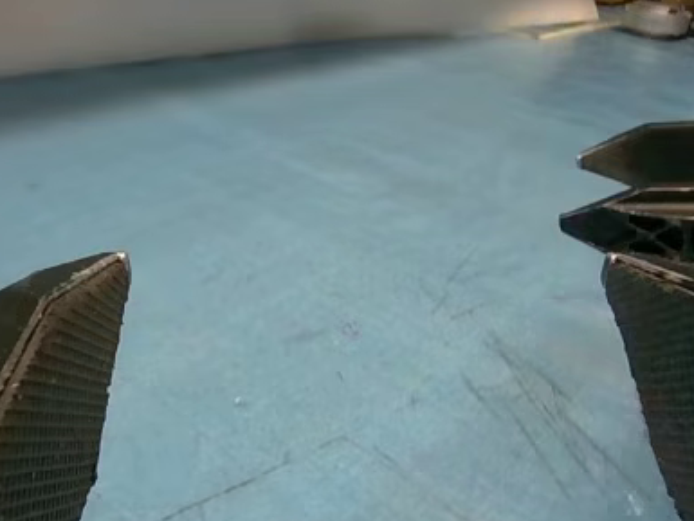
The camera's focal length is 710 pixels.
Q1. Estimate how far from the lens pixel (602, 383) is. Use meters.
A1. Estimated at 0.284 meters.

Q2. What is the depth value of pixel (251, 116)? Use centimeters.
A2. 52.6 centimeters.

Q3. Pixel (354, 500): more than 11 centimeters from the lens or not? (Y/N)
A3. Y

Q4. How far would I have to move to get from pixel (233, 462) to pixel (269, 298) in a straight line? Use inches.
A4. The distance is about 3.9 inches.

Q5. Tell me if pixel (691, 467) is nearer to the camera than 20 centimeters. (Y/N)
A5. Y

